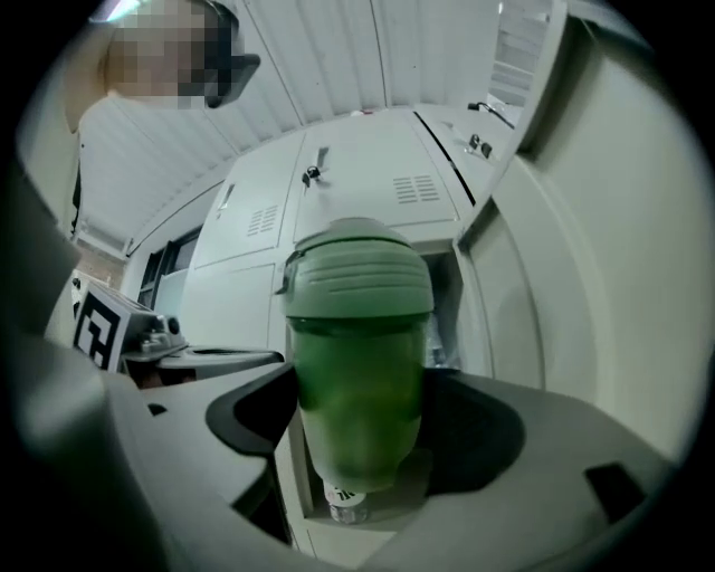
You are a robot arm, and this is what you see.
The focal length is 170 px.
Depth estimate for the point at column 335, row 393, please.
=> 2.4in
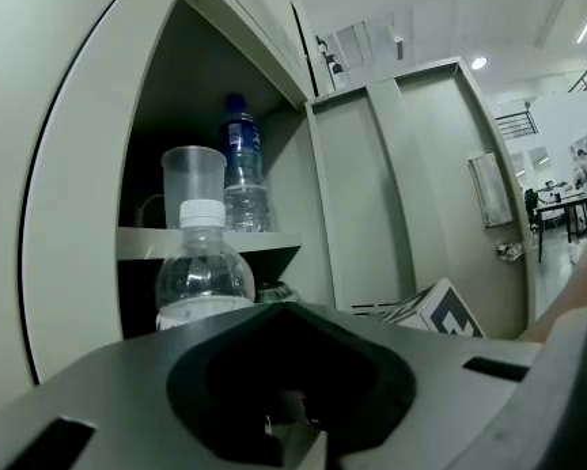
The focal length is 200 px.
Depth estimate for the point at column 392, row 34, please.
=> 98.9in
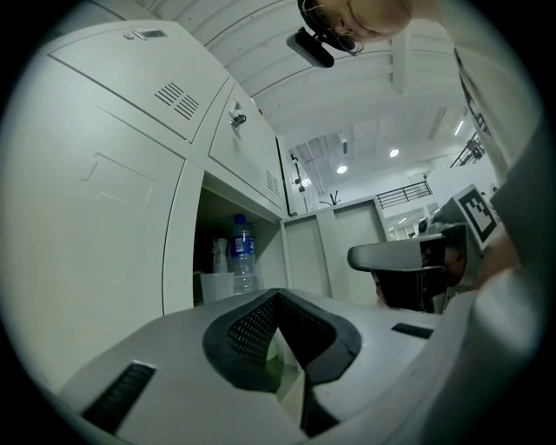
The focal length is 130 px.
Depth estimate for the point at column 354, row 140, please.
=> 137.5in
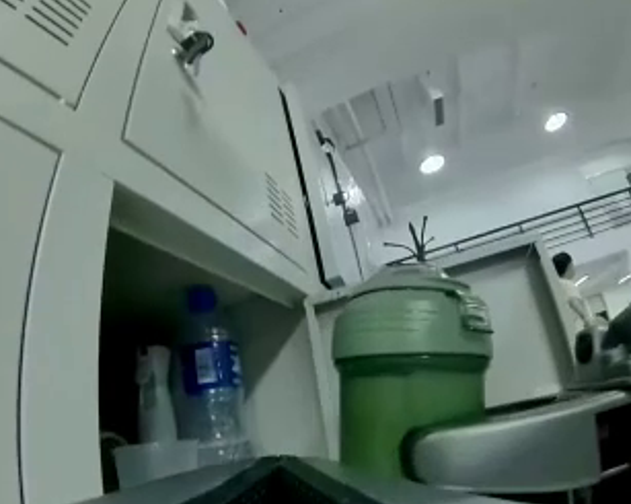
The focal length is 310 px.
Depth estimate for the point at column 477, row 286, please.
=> 11.7in
